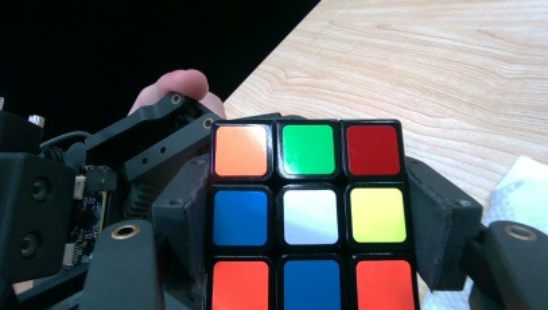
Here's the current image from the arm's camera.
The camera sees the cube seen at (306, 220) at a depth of 3.1 in.
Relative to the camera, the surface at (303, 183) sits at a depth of 3.2 in.
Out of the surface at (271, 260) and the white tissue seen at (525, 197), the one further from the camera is the white tissue seen at (525, 197).
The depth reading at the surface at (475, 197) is 7.2 in.
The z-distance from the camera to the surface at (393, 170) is 3.2 in.
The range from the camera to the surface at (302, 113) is 13.2 in.
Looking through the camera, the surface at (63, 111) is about 30.8 in away.
